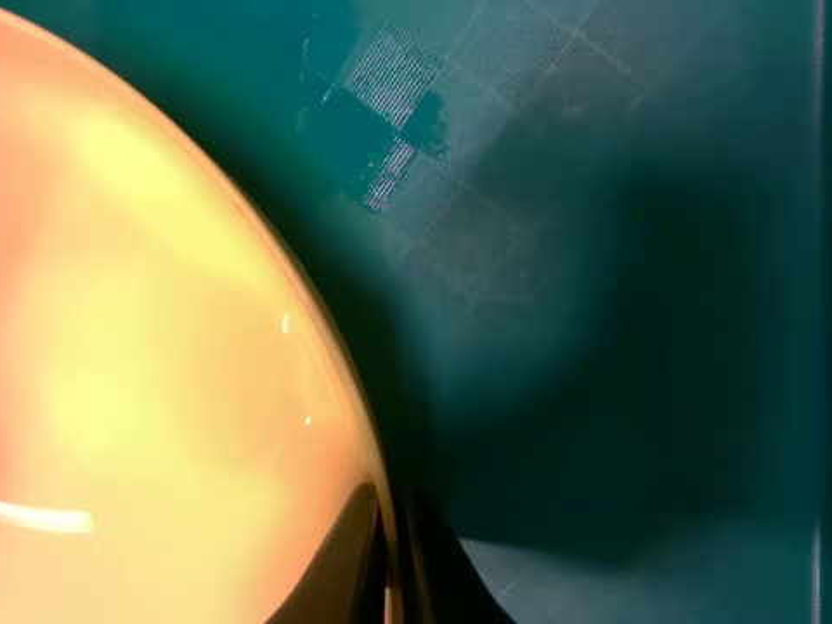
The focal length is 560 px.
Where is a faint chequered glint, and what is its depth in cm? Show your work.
Position in the image: (392, 71)
Endpoints: (370, 106), (417, 42)
Apparent size = sqrt((417 - 370)**2 + (106 - 42)**2) = 79 px
Actual size ~ 1.2 cm
Distance from the camera = focal length * actual size / apparent size = 560 * 1.2 / 79 = 8.5 cm
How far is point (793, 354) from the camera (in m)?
0.079
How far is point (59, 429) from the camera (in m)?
0.117
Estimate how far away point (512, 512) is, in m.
0.095
